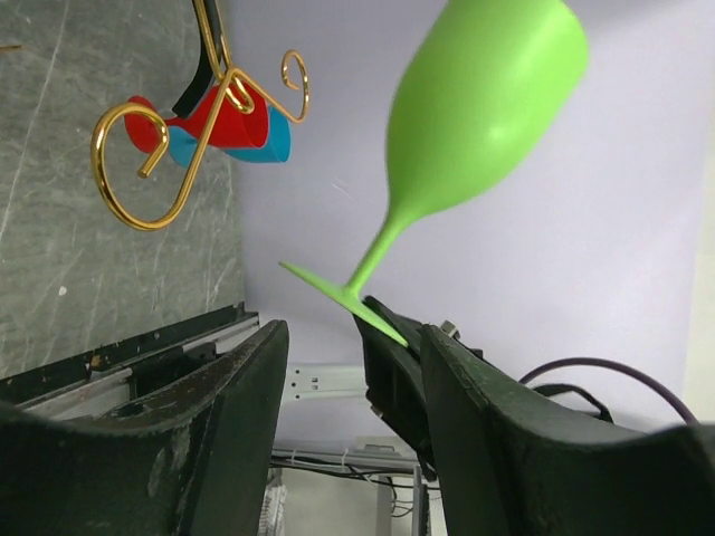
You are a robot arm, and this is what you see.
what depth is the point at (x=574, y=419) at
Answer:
66 millimetres
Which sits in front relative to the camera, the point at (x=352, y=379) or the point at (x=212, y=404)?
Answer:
the point at (x=212, y=404)
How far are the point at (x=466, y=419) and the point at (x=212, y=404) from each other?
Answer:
48 millimetres
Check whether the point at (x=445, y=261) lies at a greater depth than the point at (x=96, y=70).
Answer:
yes
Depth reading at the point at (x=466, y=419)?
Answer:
86 millimetres
